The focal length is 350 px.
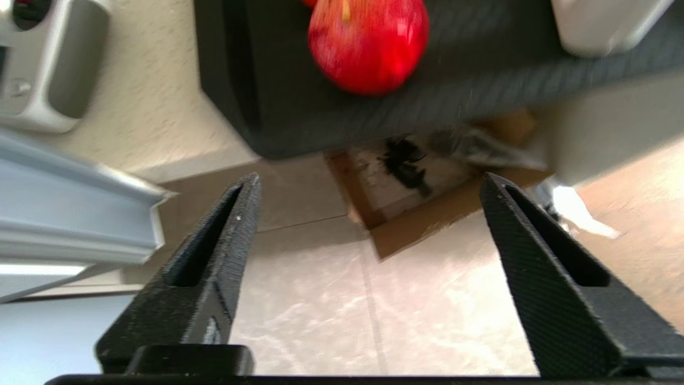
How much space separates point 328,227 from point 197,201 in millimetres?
495

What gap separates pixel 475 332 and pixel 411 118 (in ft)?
3.141

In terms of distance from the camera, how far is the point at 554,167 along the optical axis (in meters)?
0.815

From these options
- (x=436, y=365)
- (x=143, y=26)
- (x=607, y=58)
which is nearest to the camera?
(x=607, y=58)

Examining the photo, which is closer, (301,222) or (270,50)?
(270,50)

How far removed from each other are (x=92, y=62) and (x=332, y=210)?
85.4 cm

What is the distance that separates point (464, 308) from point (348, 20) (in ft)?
3.332

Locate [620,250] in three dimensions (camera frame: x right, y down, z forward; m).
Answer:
(0.820, 0.181, 1.001)

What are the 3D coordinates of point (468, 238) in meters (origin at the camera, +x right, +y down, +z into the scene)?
(0.401, 0.153, 1.079)

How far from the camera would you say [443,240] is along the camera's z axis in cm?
108.6

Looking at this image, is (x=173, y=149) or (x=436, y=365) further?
(x=436, y=365)

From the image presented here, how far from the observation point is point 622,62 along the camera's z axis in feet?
0.820

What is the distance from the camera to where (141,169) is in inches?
12.80

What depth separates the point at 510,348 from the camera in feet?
3.292

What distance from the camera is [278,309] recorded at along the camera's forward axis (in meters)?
1.100

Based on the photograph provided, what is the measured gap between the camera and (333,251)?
111.9 centimetres

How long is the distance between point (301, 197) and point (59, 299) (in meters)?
0.680

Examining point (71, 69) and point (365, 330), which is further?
point (365, 330)

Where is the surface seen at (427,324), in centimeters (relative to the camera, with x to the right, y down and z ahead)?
(26.3, 40.8, 104.1)

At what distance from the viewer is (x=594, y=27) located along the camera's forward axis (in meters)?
0.235

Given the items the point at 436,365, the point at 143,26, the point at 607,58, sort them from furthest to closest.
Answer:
the point at 436,365, the point at 143,26, the point at 607,58

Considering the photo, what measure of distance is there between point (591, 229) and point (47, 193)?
48.46 inches

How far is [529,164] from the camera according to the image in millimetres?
861
